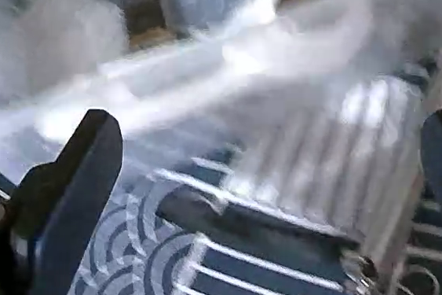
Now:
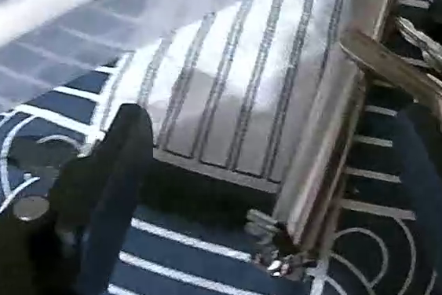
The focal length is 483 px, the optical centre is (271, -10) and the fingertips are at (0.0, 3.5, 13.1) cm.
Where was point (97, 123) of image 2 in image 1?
[225, 188]
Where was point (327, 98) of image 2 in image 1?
[401, 174]
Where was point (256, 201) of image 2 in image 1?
[346, 245]
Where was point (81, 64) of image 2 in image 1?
[214, 143]
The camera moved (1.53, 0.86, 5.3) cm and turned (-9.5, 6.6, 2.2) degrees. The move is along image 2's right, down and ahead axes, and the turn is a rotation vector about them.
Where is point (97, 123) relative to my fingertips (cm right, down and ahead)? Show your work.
Same point in image 1: (225, 188)
Lens distortion: too large to triangulate
Estimated depth ≈ 13.4 cm
Right of the camera ≈ -5.2 cm
Down from the camera ≈ 4.0 cm
Offset = (right, down, depth) - fingertips = (-5.2, 4.0, 13.4) - (0.0, 3.5, 13.1) = (-5.2, 0.5, 0.3) cm
Is that point where the fingertips would close? no
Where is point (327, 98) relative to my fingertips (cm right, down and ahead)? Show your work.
Same point in image 1: (401, 174)
Lens distortion: too large to triangulate
Estimated depth ≈ 13.1 cm
Right of the camera = (x - centre x) × depth / focal length = (327 - 271) × 13.1 / 483 = 1.5 cm
Down from the camera = (y - centre y) × depth / focal length = (98 - (-10)) × 13.1 / 483 = 2.9 cm
Offset = (right, down, depth) - fingertips = (1.5, 2.9, 13.1) - (0.0, 3.5, 13.1) = (1.5, -0.6, 0.0) cm
Is that point where the fingertips would close? yes
